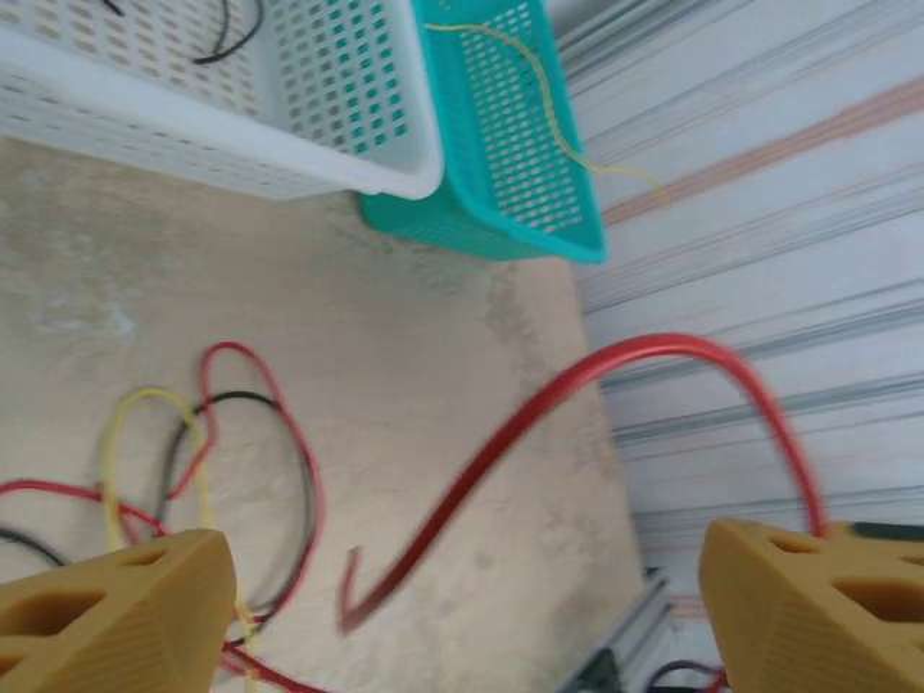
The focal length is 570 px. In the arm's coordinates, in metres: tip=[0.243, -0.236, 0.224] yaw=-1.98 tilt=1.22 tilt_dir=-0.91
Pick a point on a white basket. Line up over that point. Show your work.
White basket: at (322, 107)
Going straight down, the gripper lands at: (7, 602)
Gap right in the image ≈ 0.055 m
Gap up in the image ≈ 0.288 m
Image right, in the arm's axes = (cos(yaw), sin(yaw)) = (cos(-1.98), sin(-1.98)) = (-0.398, -0.917)
Image up, in the arm's axes = (-sin(yaw), cos(yaw)) = (0.917, -0.398)
Move = gap right × image right + gap up × image up = 0.055 × (-0.398, -0.917) + 0.288 × (0.917, -0.398) = (0.242, -0.165) m
Target = tip + move = (0.243, -0.236) + (0.242, -0.165) = (0.485, -0.401) m
Distance to move = √(0.242² + (-0.165)²) = 0.293 m
Lined up before the move (within 0.02 m)? 0.293 ≥ 0.02, so no
